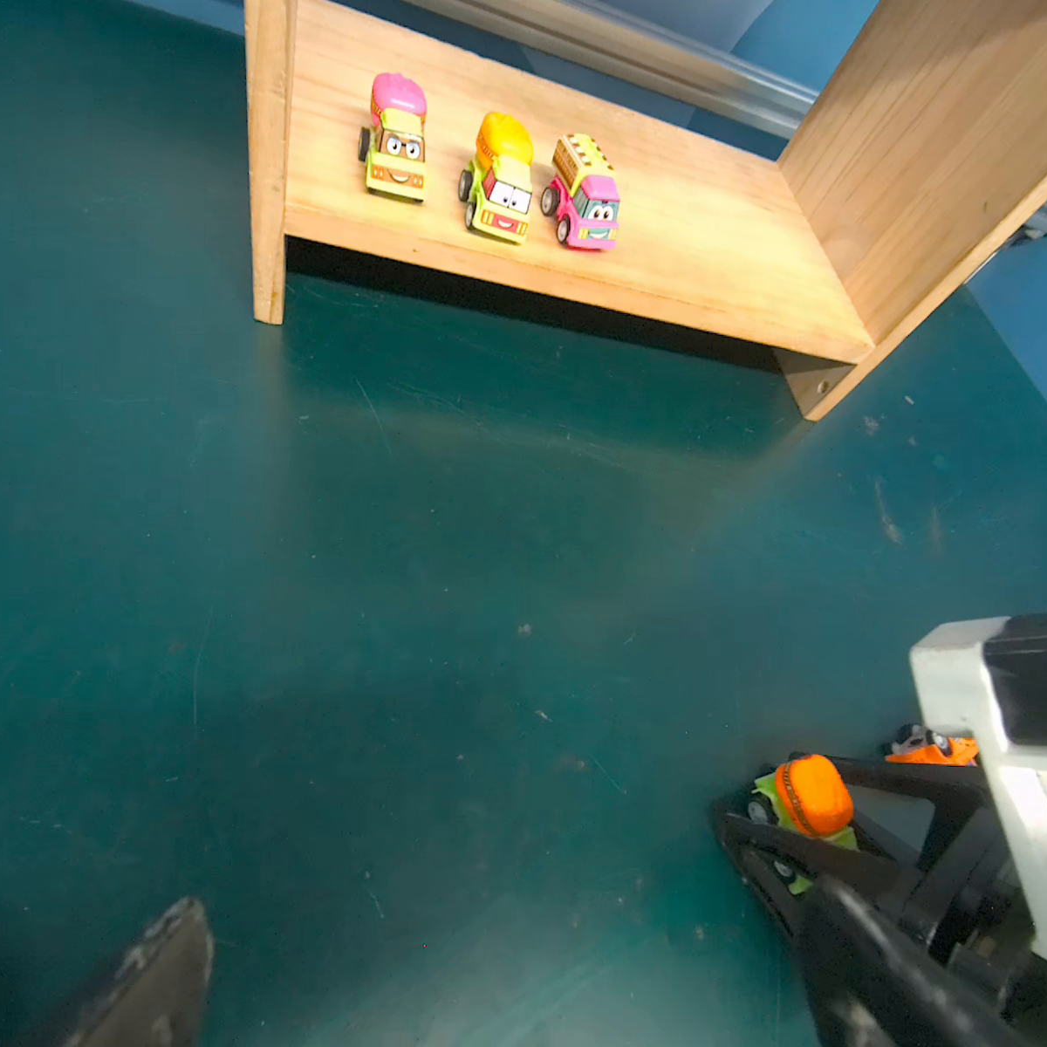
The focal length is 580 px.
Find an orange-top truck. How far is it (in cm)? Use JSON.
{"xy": [496, 183], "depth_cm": 27.7}
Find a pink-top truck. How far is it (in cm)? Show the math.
Pixel: (584, 198)
Opposite edges: (577, 248), (585, 134)
Apparent span = sqrt((585 - 577)^2 + (248 - 134)^2) = 114 px
Physical span ≈ 5.6 cm
Distance from the camera = focal length * physical span / apparent span = 580 * 5.6 / 114 = 28.5 cm
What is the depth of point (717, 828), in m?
0.263
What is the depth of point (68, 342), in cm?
26.5
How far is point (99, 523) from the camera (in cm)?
23.4
